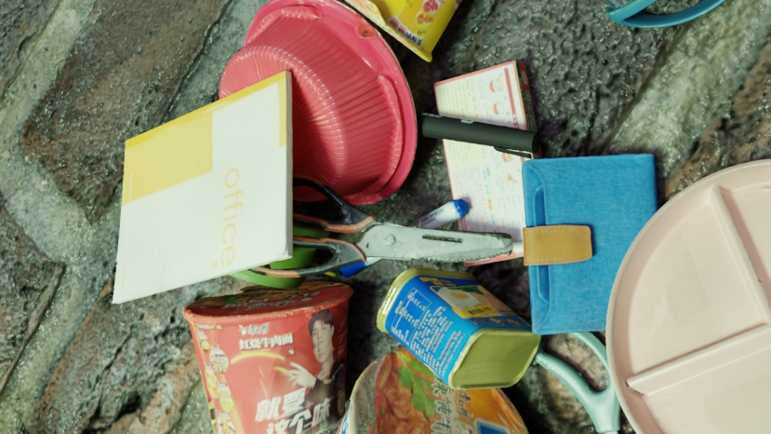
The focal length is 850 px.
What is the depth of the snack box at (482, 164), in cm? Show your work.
Edges: (478, 69), (508, 259)
Real size ~ 15.7 cm
Size in pixels = sqrt((508 - 478)**2 + (259 - 69)**2) = 192 px
Depth = focal length * real size / size in pixels = 850 * 15.7 / 192 = 69.5 cm
